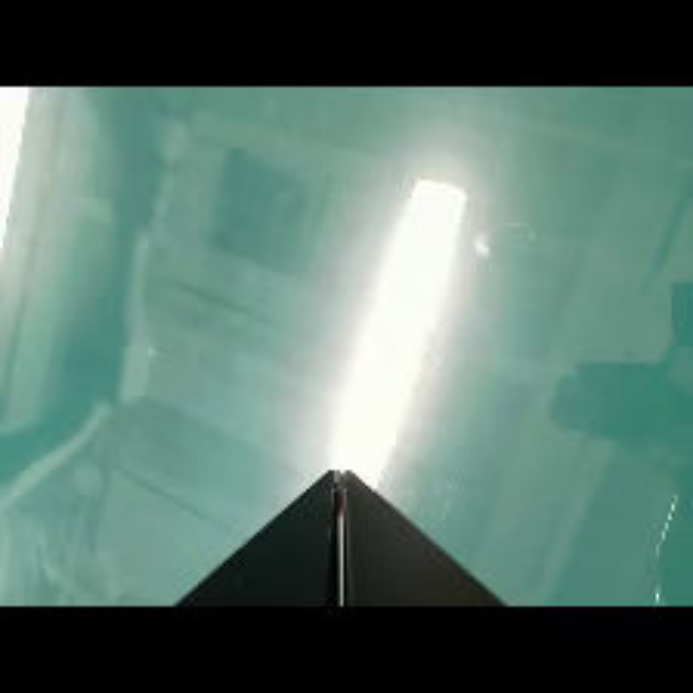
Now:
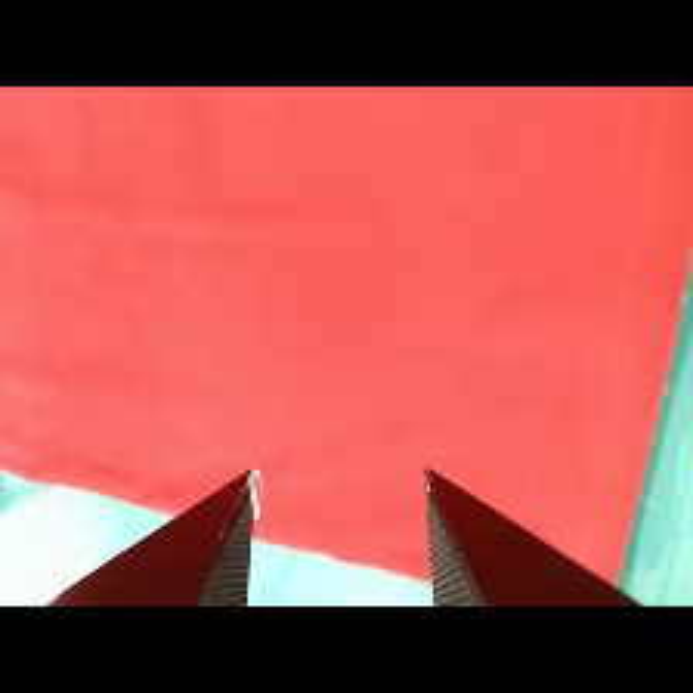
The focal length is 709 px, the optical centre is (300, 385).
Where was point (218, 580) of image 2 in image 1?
on the gripper
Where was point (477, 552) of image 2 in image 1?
on the gripper
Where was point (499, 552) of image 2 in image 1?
on the gripper
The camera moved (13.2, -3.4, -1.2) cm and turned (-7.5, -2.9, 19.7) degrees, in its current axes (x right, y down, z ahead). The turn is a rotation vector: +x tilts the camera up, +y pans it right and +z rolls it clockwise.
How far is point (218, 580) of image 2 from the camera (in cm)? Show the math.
Match in image 1: it moves with the camera, so can't triangulate
Estimated depth: about 13.1 cm
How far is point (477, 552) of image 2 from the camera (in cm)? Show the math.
Match in image 1: it moves with the camera, so can't triangulate
Estimated depth: about 12.2 cm
